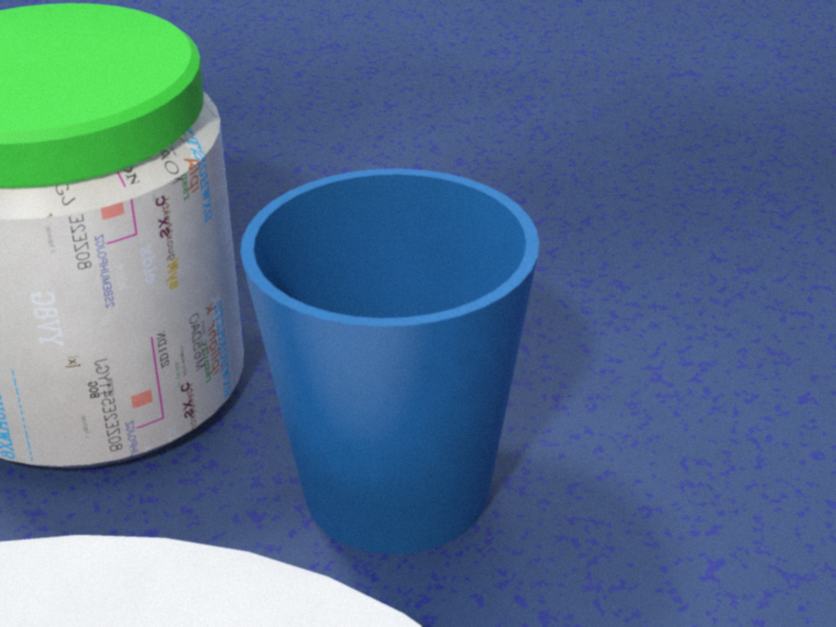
The image puts the cup near (392, 383) at a depth of 315mm.
Between point (367, 158) and point (131, 66), the one closer to the camera is point (131, 66).
Of point (559, 83) and point (718, 282), the more remote from the camera is point (559, 83).
The range from the camera to point (416, 242) is 366mm.
Seen from the camera, point (501, 439) lies at a depth of 392mm.
The Euclidean distance from point (416, 242) to the cup near (392, 383) measures 61mm.
Judging by eye, point (10, 109) is 335mm from the camera.
